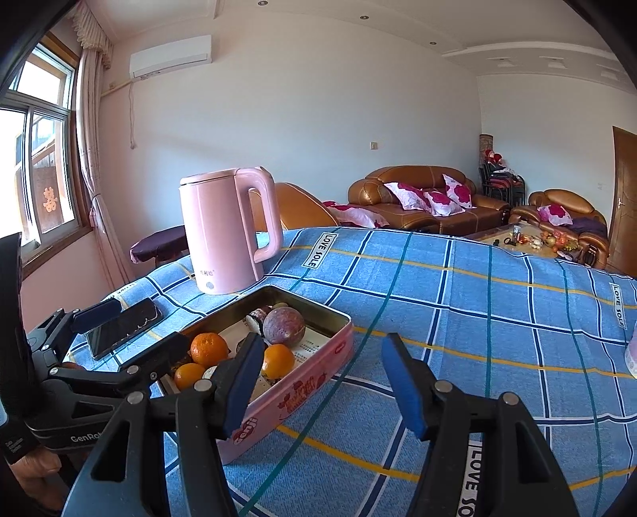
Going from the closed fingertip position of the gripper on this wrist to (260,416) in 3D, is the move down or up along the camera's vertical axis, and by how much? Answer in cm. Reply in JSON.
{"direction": "down", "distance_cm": 8.0}

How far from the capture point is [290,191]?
4.223ft

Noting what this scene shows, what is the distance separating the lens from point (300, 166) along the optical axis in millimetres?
2283

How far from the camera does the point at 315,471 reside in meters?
0.146

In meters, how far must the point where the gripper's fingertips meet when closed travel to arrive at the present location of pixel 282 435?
0.124

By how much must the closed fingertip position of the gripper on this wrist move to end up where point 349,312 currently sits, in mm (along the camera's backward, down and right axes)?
(-208, 17, 38)

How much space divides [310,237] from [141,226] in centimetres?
215.5

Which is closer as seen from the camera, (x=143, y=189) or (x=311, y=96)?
(x=143, y=189)

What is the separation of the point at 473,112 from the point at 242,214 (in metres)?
4.595

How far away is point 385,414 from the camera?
0.190 m

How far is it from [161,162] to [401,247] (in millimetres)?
2260

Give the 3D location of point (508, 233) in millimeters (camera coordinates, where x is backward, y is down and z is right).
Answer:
(-1484, -315, 1462)

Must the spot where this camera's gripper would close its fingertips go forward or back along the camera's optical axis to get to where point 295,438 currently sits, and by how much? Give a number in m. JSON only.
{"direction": "forward", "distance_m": 0.048}

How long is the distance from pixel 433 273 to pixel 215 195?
373 mm

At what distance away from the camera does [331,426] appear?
0.610 ft

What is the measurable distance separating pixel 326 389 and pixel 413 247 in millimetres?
293

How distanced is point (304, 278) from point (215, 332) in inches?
7.33

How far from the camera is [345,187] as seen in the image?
255.4 centimetres

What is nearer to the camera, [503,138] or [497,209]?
[497,209]

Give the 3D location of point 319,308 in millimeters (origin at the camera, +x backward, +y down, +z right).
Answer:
(-286, 40, -2)

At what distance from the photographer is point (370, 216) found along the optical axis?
1.508 meters

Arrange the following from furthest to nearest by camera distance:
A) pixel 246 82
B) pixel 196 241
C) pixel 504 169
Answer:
pixel 504 169 → pixel 246 82 → pixel 196 241

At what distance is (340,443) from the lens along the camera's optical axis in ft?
0.555

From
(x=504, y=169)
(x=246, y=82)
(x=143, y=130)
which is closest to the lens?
(x=143, y=130)

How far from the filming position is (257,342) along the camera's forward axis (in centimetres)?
10.4

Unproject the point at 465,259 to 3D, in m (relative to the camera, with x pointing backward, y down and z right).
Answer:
(-0.359, -0.024, 0.242)
